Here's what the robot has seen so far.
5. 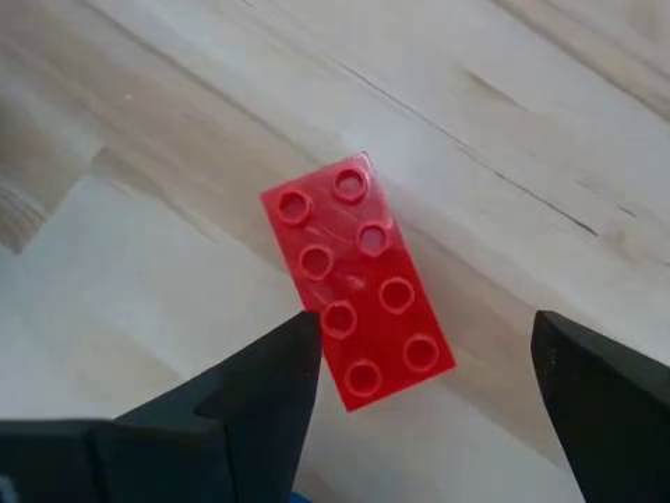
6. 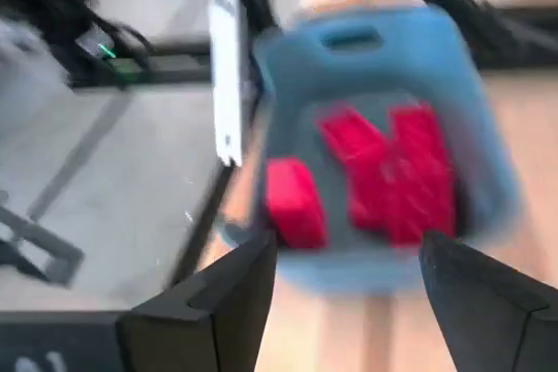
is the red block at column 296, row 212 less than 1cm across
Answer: no
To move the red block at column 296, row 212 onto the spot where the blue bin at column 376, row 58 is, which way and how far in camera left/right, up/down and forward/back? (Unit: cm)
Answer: right: 6.0cm; up: 12.0cm; forward: 9.9cm
